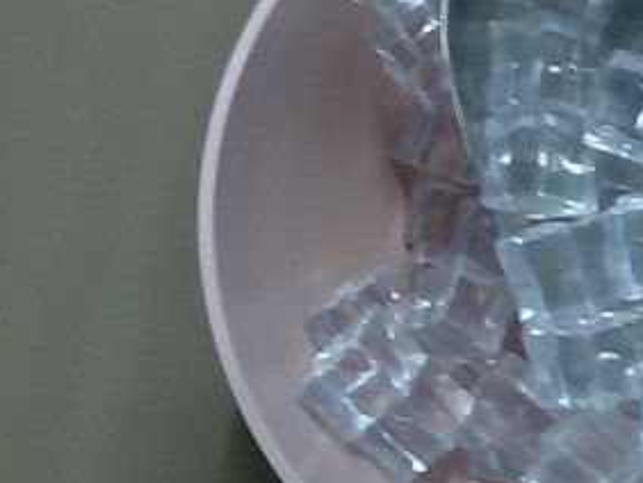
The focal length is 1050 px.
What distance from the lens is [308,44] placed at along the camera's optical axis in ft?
0.901

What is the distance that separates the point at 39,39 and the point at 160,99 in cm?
4.6

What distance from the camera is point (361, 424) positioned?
273 millimetres

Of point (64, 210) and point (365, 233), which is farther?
point (64, 210)

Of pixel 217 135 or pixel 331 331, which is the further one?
pixel 331 331

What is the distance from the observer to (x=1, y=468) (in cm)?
35.8

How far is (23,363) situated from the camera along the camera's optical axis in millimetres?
359

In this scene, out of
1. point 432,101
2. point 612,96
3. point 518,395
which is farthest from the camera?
point 432,101

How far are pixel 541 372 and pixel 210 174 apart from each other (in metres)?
0.092

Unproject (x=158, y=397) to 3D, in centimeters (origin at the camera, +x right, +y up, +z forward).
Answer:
(-5.1, -4.9, 35.1)

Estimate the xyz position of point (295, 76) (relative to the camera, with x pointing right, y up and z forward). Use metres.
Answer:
(-0.007, 0.043, 0.276)

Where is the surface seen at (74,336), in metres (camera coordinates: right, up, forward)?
(-0.079, -0.030, 0.357)

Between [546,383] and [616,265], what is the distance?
34 mm

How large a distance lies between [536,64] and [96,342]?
178 millimetres

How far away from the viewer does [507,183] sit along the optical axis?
251 mm

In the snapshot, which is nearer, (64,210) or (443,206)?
(443,206)

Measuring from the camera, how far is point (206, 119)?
1.164ft

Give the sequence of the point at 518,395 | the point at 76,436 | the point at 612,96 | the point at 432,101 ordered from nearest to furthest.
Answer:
the point at 612,96
the point at 518,395
the point at 432,101
the point at 76,436

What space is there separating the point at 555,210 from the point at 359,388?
6.8 centimetres

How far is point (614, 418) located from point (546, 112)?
0.249ft

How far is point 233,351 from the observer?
249 mm

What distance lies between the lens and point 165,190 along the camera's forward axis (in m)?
0.355

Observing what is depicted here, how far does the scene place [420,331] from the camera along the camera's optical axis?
281 mm
